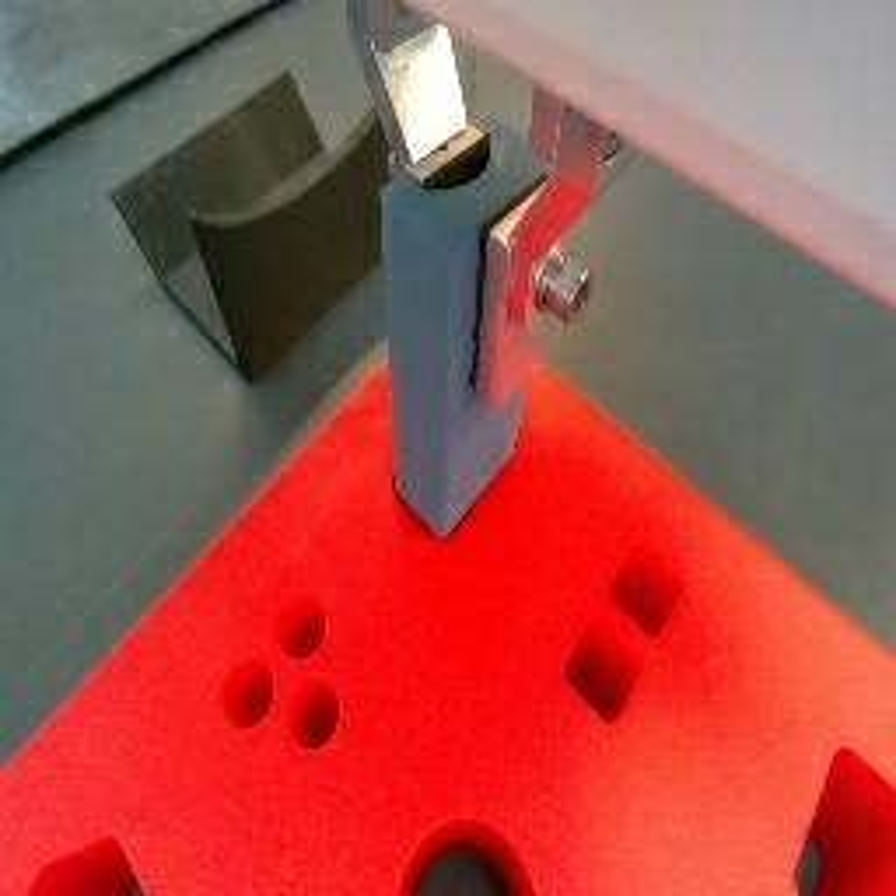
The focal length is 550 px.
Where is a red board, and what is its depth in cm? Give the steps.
Position in the image: (635, 698)
Opposite edges: (134, 635), (862, 635)
Size in the image = 862 - 134 = 728 px
True size ~ 21.8 cm
Depth = focal length * true size / size in the image = 550 * 21.8 / 728 = 16.5 cm
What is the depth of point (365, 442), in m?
0.195
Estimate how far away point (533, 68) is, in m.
0.075
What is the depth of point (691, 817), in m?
0.141
